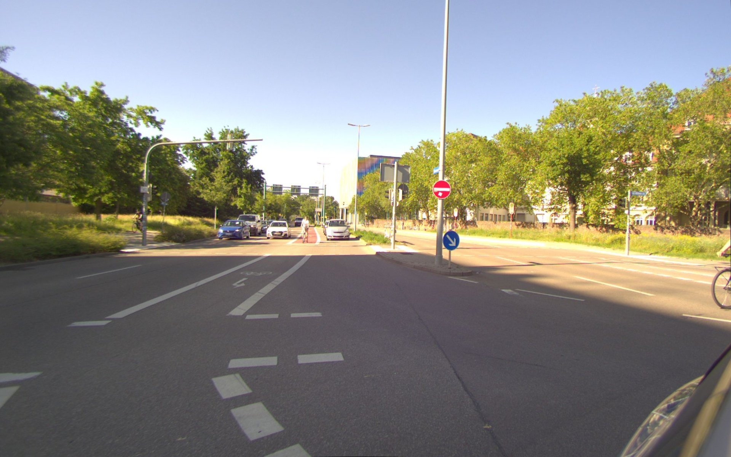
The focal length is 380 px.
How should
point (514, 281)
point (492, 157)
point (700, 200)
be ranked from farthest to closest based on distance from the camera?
point (492, 157)
point (700, 200)
point (514, 281)

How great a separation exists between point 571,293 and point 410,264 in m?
5.58

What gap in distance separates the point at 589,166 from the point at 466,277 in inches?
1180

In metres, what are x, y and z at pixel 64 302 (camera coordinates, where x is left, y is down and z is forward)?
(5.21, 1.34, 6.65)

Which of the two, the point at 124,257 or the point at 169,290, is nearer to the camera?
the point at 169,290

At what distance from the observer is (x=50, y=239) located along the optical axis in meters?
13.3

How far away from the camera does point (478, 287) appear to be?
8563 millimetres

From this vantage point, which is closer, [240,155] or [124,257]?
[124,257]

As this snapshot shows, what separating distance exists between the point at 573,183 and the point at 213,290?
1412 inches

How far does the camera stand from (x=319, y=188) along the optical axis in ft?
226

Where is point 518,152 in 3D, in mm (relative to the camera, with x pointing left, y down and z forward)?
(-23395, -10210, 55908)

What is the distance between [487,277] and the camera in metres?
10.3

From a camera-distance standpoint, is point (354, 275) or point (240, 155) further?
point (240, 155)

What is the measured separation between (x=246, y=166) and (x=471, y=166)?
4595cm

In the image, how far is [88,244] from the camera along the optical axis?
15068 millimetres

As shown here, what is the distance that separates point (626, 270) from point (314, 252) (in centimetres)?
1192

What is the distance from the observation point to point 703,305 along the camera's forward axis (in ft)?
22.3

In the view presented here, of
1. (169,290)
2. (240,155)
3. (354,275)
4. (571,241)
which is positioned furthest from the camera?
(240,155)

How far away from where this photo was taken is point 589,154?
33.9m

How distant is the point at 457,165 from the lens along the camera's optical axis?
64299 millimetres

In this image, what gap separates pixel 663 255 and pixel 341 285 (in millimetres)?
20116

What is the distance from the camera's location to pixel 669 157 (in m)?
44.3

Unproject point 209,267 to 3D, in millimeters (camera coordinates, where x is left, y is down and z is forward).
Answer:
(4700, 1303, 11739)
